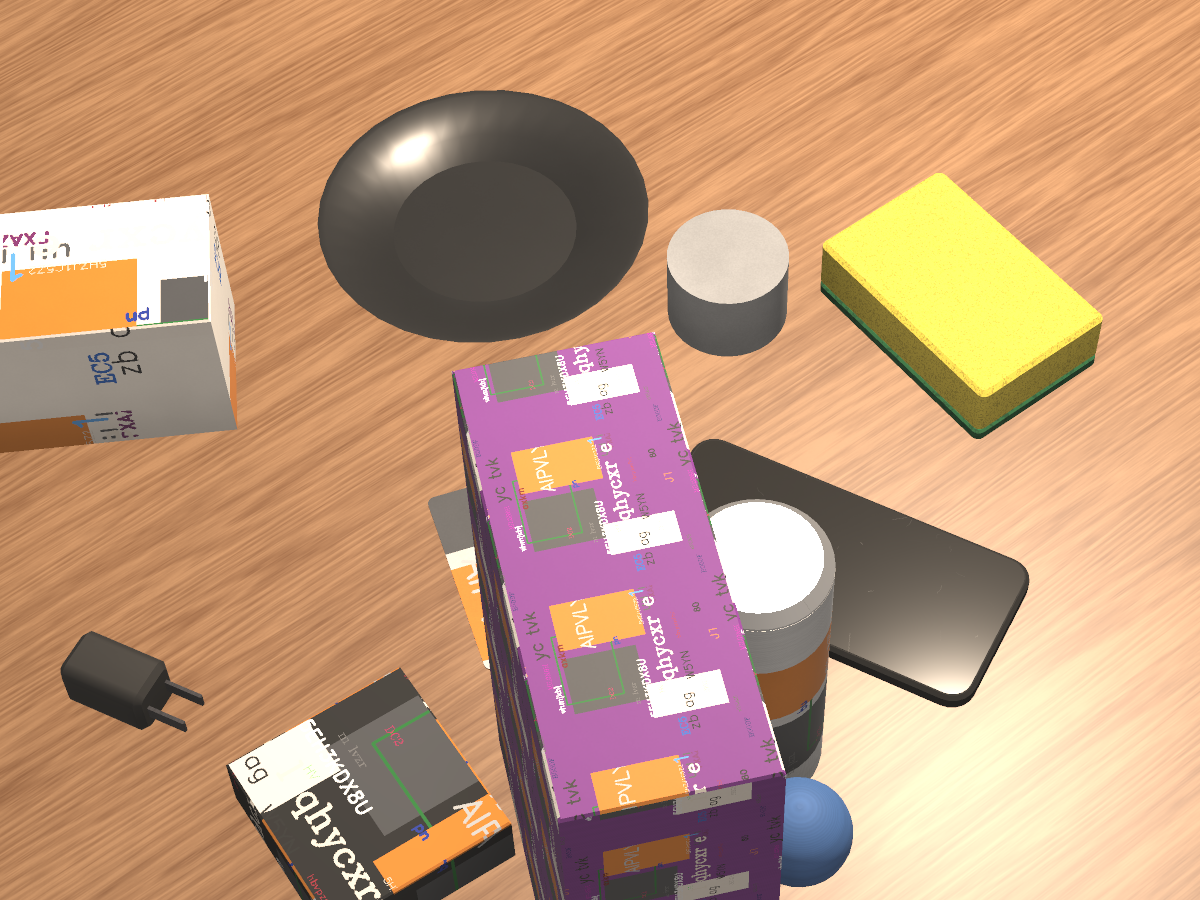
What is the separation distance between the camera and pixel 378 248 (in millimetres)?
1137

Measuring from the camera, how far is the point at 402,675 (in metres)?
0.990

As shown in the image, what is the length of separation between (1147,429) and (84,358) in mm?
433

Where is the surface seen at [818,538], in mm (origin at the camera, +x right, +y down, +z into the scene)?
(74, 30, 892)

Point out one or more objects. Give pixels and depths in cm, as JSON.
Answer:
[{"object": "box", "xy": [614, 635], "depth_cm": 75.2}, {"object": "charger", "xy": [122, 682], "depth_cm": 99.6}]

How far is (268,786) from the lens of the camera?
96.4cm

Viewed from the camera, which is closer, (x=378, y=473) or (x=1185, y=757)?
(x=1185, y=757)

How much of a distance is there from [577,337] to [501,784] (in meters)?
0.215

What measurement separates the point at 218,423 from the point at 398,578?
4.22 inches

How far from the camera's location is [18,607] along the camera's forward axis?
3.429ft

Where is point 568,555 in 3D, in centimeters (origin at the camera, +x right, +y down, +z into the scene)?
(-0.9, 3.1, 76.9)

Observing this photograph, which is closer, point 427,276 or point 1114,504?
point 1114,504

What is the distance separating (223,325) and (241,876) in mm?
235

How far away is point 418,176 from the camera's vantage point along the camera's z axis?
1163 mm

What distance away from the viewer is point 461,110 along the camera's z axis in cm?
117.4

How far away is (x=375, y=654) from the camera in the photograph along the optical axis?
1.027m

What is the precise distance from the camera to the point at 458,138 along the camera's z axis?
3.839 feet

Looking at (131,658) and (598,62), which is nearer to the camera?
(131,658)
